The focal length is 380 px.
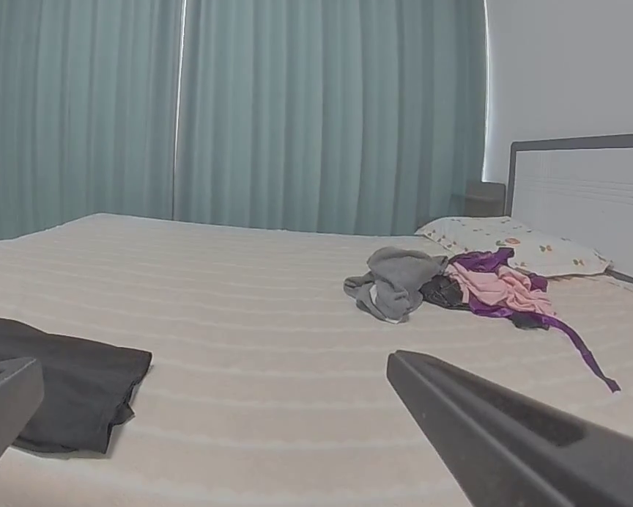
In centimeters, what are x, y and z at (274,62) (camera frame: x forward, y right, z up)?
(180.1, -18.2, 97.1)

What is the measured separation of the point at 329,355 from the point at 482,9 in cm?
211.1

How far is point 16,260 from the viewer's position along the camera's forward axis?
2.613ft

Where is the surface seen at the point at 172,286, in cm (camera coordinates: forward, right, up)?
(83.1, -32.1, -8.3)

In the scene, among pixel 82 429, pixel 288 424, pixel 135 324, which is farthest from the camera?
pixel 135 324

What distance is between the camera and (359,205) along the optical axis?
2044 mm

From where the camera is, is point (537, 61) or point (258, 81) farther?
point (258, 81)

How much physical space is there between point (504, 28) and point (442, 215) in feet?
3.36

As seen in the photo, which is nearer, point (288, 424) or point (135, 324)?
point (288, 424)

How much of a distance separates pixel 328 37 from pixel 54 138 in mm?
1673

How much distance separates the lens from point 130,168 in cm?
186.5

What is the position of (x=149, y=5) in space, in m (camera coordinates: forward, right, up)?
(1.642, -0.860, 1.344)

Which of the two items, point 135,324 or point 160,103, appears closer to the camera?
point 135,324

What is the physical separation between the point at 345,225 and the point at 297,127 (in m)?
0.57

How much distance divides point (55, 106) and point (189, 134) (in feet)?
2.83

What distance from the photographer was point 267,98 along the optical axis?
1.84 metres

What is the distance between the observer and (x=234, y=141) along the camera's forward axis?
1.89m

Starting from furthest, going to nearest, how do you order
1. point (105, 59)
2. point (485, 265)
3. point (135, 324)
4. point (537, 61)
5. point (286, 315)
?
point (105, 59)
point (537, 61)
point (485, 265)
point (286, 315)
point (135, 324)

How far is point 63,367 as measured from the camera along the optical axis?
0.43m

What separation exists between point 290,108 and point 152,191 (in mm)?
871

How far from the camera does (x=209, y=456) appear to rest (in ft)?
1.23

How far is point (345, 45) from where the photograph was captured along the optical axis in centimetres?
181.3

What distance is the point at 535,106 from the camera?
5.140 ft
